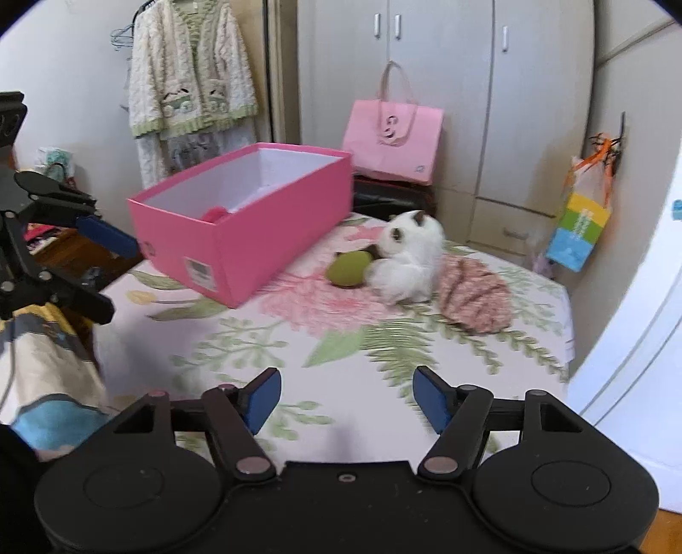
The actual distance between the pink box at column 282, row 195 and the knit cardigan at column 190, row 72 is close to 1059 mm.
A gripper closing on the green ball needs an opening of about 38 mm.
Out of the knit cardigan and the pink box, closest to the camera is the pink box.
